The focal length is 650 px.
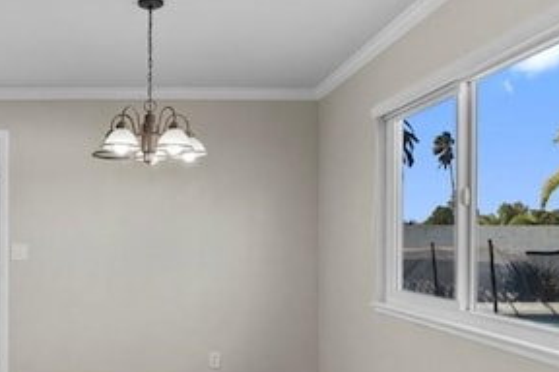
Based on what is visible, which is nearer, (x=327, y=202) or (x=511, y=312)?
(x=511, y=312)

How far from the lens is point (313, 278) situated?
5092 mm

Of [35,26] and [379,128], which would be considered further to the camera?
[379,128]

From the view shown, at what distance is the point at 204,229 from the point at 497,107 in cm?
253

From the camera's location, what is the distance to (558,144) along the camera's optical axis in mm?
2629

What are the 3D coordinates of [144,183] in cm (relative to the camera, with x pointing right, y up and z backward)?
(-102, 2, -485)

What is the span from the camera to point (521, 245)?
2810 millimetres

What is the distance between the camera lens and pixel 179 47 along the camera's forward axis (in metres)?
3.88

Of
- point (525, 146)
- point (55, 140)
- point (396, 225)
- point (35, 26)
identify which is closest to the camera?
point (525, 146)

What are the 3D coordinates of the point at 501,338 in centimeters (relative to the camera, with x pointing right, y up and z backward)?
(81, -58, -264)

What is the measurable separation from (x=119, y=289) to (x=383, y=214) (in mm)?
2024

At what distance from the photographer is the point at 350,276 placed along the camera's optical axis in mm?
4438

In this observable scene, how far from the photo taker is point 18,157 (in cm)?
464

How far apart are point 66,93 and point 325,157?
1985 mm

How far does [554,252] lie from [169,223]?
287 cm

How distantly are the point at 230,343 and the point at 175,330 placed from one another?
1.39 feet

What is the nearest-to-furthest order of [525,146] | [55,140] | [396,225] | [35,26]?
1. [525,146]
2. [35,26]
3. [396,225]
4. [55,140]

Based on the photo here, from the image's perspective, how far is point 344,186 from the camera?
15.1 ft

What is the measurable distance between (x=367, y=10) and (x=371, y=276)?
5.06ft

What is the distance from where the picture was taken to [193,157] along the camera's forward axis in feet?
10.3

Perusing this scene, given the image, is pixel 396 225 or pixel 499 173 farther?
pixel 396 225

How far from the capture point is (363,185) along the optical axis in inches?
167

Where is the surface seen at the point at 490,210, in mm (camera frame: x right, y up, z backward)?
(856, -111, -2984)
